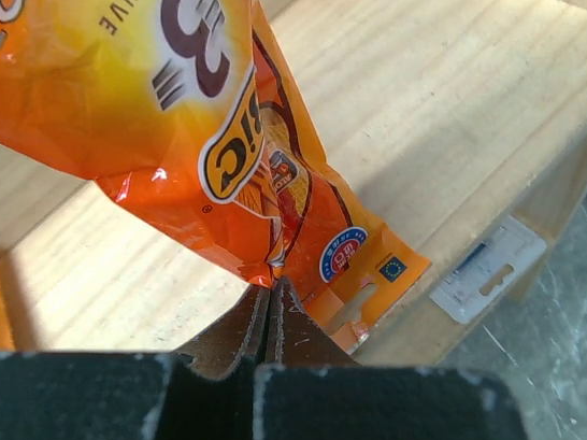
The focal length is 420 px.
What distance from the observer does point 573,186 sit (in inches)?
11.61

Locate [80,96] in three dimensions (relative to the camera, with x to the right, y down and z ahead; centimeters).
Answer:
(-3.7, -2.1, 7.3)

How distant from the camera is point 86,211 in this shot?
0.240 m

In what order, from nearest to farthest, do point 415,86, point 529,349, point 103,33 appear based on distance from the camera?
1. point 103,33
2. point 415,86
3. point 529,349

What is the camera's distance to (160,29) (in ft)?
0.255

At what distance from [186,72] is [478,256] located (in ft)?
1.137

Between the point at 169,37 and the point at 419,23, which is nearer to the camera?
the point at 169,37

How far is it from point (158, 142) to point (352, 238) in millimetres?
93

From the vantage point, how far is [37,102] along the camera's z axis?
0.229 ft

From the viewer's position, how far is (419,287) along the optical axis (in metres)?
0.166

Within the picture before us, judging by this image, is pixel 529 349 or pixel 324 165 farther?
pixel 529 349

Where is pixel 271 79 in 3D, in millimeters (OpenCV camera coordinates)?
(-6, -40, 122)

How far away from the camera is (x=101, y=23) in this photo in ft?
0.233

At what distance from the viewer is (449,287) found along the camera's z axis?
36.6cm

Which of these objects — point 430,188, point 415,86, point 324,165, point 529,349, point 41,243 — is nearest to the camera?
point 324,165

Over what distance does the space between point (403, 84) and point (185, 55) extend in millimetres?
155

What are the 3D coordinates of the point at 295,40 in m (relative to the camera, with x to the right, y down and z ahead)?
(0.001, -0.105, 0.250)

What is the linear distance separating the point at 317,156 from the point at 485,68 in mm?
110

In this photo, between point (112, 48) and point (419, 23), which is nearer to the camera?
point (112, 48)

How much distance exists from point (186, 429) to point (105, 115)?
5.8cm

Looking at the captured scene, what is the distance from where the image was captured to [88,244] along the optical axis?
0.748 feet

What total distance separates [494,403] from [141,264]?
0.203 m

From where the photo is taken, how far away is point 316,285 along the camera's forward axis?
6.31 inches
